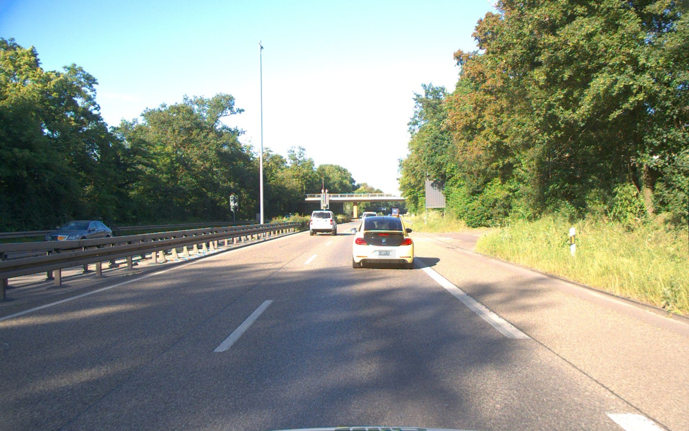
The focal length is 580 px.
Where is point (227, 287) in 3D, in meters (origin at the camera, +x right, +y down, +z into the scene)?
(-2.67, 1.56, 12.61)

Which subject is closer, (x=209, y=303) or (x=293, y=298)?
(x=209, y=303)

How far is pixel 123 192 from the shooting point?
186ft

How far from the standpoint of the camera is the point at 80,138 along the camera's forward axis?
4964 cm

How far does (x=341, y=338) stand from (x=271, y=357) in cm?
133

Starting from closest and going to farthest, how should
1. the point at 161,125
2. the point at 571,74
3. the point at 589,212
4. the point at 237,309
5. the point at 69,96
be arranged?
the point at 237,309 < the point at 571,74 < the point at 589,212 < the point at 69,96 < the point at 161,125

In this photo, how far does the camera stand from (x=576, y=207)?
79.7ft

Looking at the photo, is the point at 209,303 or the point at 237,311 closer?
the point at 237,311

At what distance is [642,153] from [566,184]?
7.54 meters

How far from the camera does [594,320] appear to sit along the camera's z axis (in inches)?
343

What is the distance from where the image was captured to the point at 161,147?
224ft

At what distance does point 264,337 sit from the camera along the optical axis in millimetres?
7363

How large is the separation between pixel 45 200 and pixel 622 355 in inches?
1696

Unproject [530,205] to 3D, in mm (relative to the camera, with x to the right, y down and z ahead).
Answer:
(8921, -284, 28730)

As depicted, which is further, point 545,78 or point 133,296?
point 545,78

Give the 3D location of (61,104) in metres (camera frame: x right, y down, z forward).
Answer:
(-22.32, -7.90, 44.84)

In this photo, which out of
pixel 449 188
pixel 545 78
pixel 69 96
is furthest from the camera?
pixel 449 188

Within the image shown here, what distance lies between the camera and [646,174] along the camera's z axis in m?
17.8

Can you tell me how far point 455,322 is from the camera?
8.57m

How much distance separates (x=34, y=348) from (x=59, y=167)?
130 feet

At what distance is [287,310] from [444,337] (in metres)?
3.02

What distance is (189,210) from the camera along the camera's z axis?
76.7 m

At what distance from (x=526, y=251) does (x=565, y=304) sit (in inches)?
316
